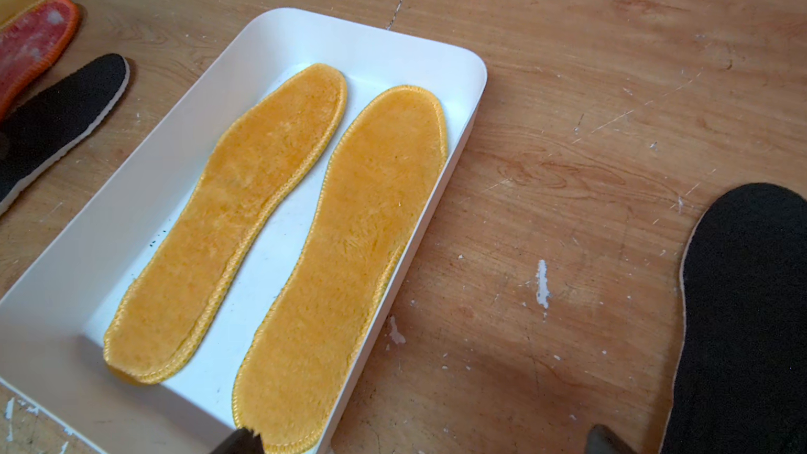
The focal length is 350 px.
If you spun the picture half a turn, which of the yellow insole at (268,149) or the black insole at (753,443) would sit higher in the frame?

The black insole.

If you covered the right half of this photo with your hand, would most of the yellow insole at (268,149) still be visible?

Yes.

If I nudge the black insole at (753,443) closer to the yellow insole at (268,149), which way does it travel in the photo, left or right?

Left.

